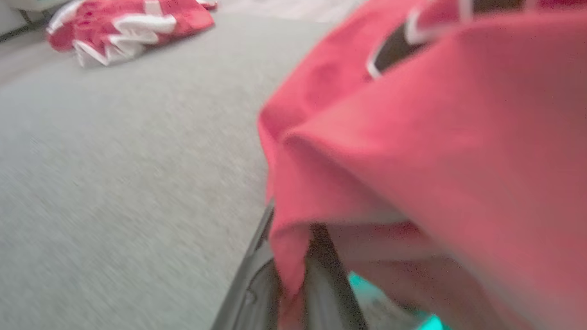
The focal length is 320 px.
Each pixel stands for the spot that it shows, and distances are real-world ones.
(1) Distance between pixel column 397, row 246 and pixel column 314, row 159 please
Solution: 3 centimeters
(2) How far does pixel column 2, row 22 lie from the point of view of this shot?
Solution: 173 centimeters
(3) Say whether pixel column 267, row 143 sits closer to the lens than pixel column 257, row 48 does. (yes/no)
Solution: Yes
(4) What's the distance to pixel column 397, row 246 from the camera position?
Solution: 8 centimeters
